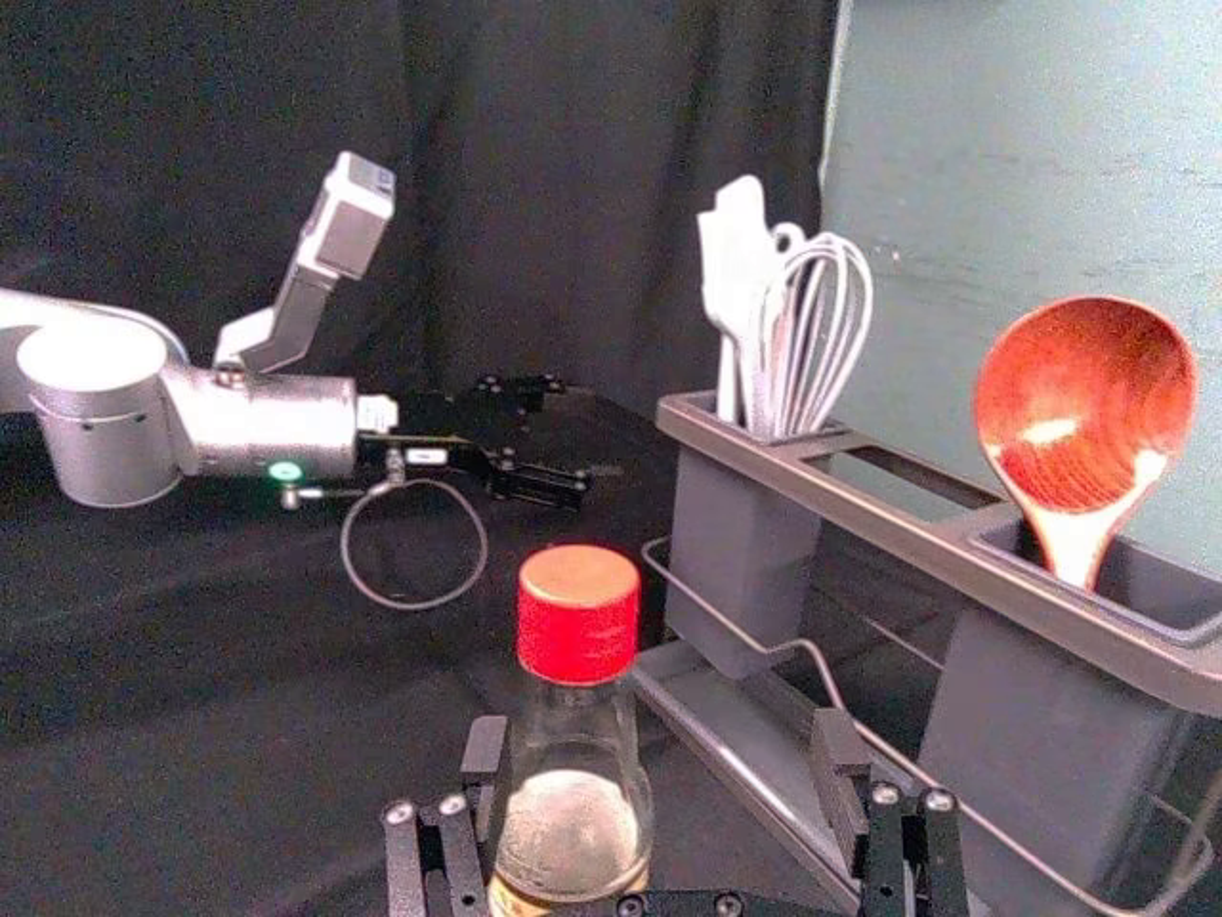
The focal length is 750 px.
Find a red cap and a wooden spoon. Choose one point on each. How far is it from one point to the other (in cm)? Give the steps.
Red cap: pixel (579, 591), depth: about 17.6 cm
Wooden spoon: pixel (1089, 383), depth: about 24.3 cm
Gap across the image: about 17.3 cm
Depth gap = 24.3 - 17.6 = 6.7 cm
Distance = sqrt(gap across the image^2 + depth gap^2) = sqrt(17.3^2 + 6.7^2) = 18.6 cm
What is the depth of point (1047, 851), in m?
0.23
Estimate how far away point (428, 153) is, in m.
0.78
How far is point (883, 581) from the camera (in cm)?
53.4
